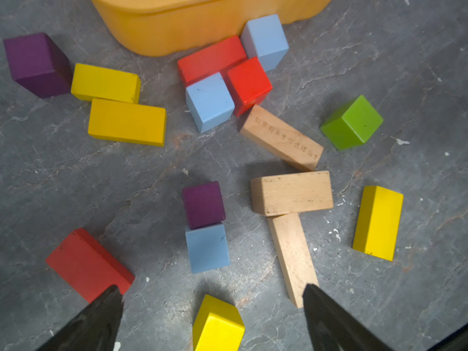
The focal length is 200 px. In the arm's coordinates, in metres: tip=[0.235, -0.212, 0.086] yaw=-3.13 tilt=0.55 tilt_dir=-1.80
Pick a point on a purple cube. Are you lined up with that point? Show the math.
Purple cube: at (38, 62)
Spot straight below the gripper: (201, 254)
Gap right in the picture: about -0.117 m
Gap up in the picture: about 0.131 m
Picture right, in the arm's axes = (cos(yaw), sin(yaw)) = (cos(-3.13), sin(-3.13)) = (-1.000, -0.012)
Picture up, in the arm's axes = (-sin(yaw), cos(yaw)) = (0.012, -1.000)
Move = gap right * picture right + gap up * picture up = -0.117 * (-1.000, -0.012) + 0.131 * (0.012, -1.000) = (0.119, -0.130) m
New position = tip + move = (0.235, -0.212) + (0.119, -0.130) = (0.354, -0.342) m
Distance to move = sqrt(0.119^2 + (-0.130)^2) = 0.176 m
Lined up (within 0.02 m)? 0.176 >= 0.02, so no
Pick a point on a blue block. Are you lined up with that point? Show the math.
Blue block: at (263, 37)
Spot straight below the gripper: (201, 254)
Gap right in the picture: about 0.052 m
Gap up in the picture: about 0.164 m
Picture right, in the arm's axes = (cos(yaw), sin(yaw)) = (cos(-3.13), sin(-3.13)) = (-1.000, -0.012)
Picture up, in the arm's axes = (-sin(yaw), cos(yaw)) = (0.012, -1.000)
Move = gap right * picture right + gap up * picture up = 0.052 * (-1.000, -0.012) + 0.164 * (0.012, -1.000) = (-0.050, -0.165) m
New position = tip + move = (0.235, -0.212) + (-0.050, -0.165) = (0.185, -0.377) m
Distance to move = sqrt((-0.050)^2 + (-0.165)^2) = 0.172 m
Lined up (within 0.02 m)? 0.172 >= 0.02, so no
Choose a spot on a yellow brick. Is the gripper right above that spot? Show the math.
Yellow brick: at (381, 201)
Spot straight below the gripper: (201, 254)
Gap right in the picture: about 0.170 m
Gap up in the picture: about 0.034 m
Picture right, in the arm's axes = (cos(yaw), sin(yaw)) = (cos(-3.13), sin(-3.13)) = (-1.000, -0.012)
Picture up, in the arm's axes = (-sin(yaw), cos(yaw)) = (0.012, -1.000)
Move = gap right * picture right + gap up * picture up = 0.170 * (-1.000, -0.012) + 0.034 * (0.012, -1.000) = (-0.170, -0.036) m
New position = tip + move = (0.235, -0.212) + (-0.170, -0.036) = (0.065, -0.248) m
Distance to move = sqrt((-0.170)^2 + (-0.036)^2) = 0.174 m
Lined up (within 0.02 m)? 0.174 >= 0.02, so no
